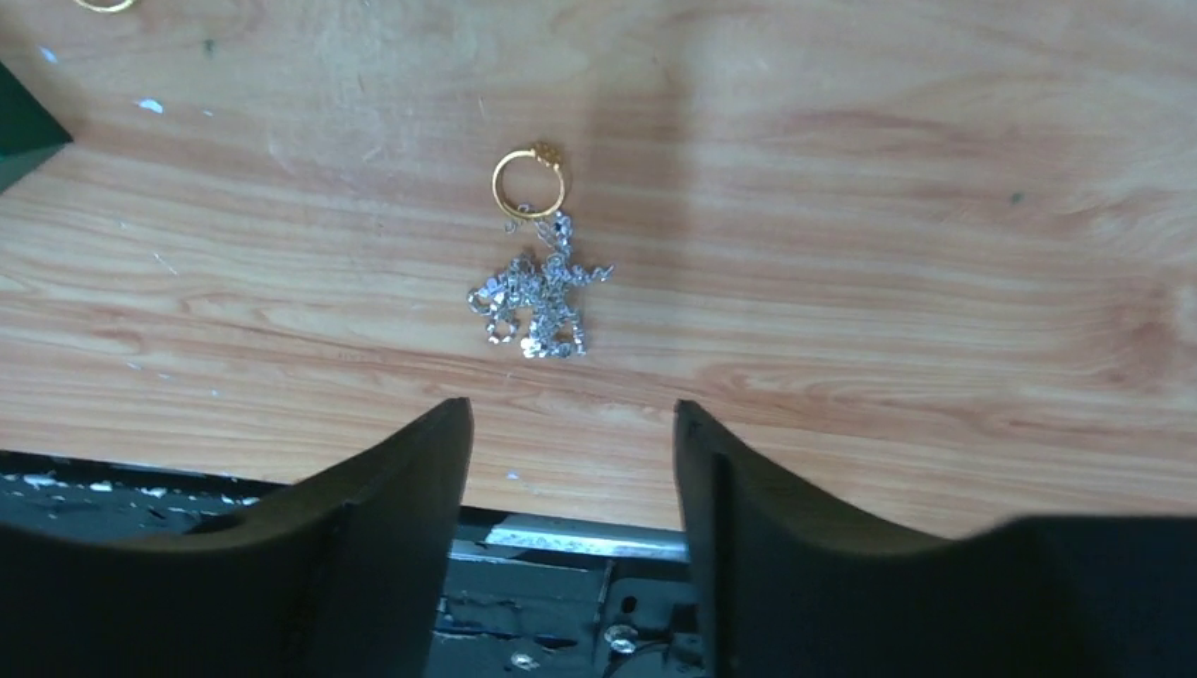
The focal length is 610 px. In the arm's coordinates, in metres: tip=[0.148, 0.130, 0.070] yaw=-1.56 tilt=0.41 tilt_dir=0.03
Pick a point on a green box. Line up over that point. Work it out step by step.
Green box: pixel (35, 137)
Spot straight below the gripper: (577, 317)
Offset right in the image ~ -0.146 m
Offset up in the image ~ 0.060 m
Image right, in the arm's axes = (cos(yaw), sin(yaw)) = (cos(-1.56), sin(-1.56)) = (0.011, -1.000)
Image up, in the arm's axes = (-sin(yaw), cos(yaw)) = (1.000, 0.011)
Move = offset right * image right + offset up * image up = -0.146 * (0.011, -1.000) + 0.060 * (1.000, 0.011) = (0.058, 0.147) m
Goal = tip + move = (0.148, 0.130) + (0.058, 0.147) = (0.206, 0.277) m
Distance to move = sqrt(0.058**2 + 0.147**2) = 0.158 m
Lined up before moving (within 0.02 m)? 0.158 >= 0.02, so no
